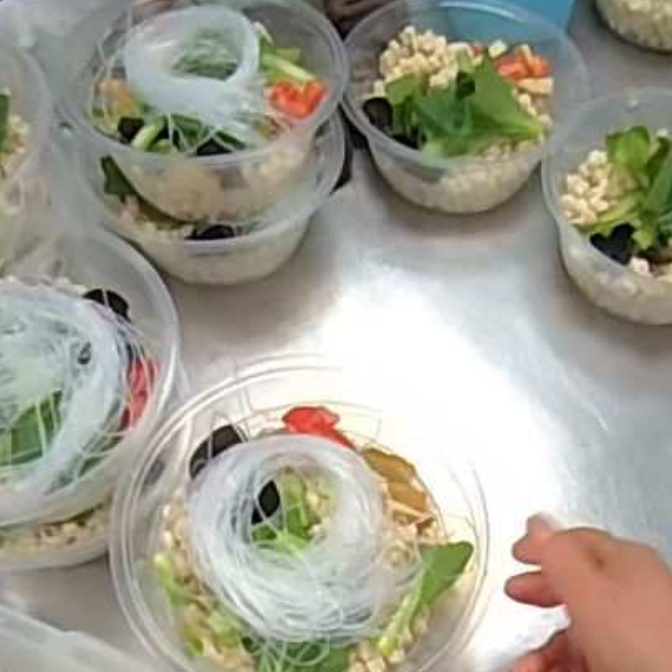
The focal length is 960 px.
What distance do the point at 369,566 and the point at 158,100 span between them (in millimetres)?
307

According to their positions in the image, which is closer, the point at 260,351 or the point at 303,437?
the point at 303,437

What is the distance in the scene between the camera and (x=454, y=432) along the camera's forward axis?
589mm

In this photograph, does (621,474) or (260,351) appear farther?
(260,351)

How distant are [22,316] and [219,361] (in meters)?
0.170

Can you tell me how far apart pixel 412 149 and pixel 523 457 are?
0.216 meters

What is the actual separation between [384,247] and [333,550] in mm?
310

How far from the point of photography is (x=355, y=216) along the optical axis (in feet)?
2.276

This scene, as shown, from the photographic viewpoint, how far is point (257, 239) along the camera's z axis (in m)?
0.617

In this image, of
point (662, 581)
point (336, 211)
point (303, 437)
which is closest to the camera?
point (662, 581)

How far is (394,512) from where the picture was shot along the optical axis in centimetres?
44.8

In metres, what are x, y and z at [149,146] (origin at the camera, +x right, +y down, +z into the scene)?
(-0.105, -0.106, 0.570)

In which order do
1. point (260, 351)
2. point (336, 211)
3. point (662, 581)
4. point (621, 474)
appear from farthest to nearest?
1. point (336, 211)
2. point (260, 351)
3. point (621, 474)
4. point (662, 581)

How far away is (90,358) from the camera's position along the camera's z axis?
1.533 feet

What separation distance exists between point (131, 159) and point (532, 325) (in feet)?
0.881

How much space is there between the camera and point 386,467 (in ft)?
1.547

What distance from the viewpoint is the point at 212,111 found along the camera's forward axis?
56.4cm

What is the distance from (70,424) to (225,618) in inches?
4.63

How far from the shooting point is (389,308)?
642 mm

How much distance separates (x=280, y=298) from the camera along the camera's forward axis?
25.91 inches

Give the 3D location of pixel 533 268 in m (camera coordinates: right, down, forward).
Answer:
(0.136, -0.045, 0.660)

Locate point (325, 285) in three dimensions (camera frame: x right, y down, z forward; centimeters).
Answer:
(-0.6, -3.3, 66.0)

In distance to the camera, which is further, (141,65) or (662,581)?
(141,65)
